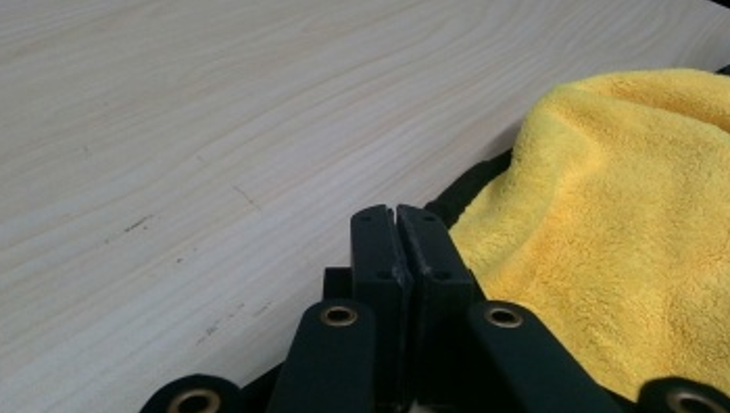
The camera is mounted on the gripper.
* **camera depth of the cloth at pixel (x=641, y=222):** 20.0 cm
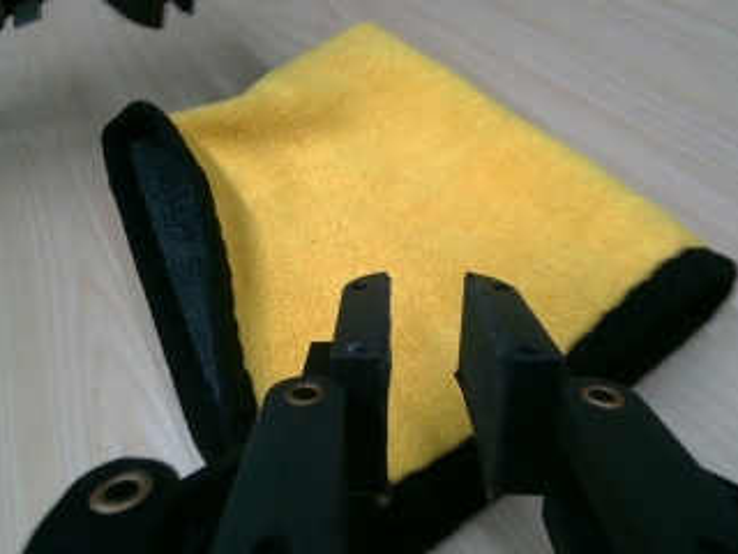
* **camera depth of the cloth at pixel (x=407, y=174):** 20.1 cm
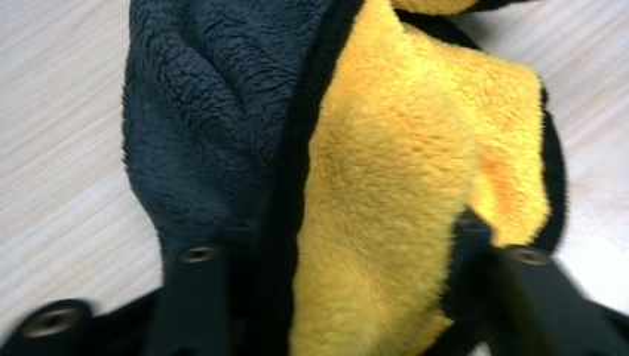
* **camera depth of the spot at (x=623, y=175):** 11.0 cm
